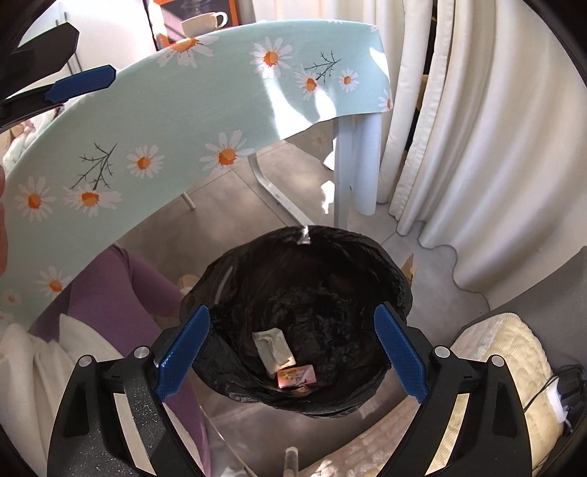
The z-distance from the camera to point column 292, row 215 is 92.8 centimeters.
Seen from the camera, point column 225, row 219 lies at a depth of 97.7 centimeters.
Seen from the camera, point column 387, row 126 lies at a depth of 64.6 centimeters.
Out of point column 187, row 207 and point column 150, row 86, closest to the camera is point column 150, row 86.
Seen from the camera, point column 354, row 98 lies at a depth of 29.5 centimeters.
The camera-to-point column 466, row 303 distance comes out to 64.6 centimeters.
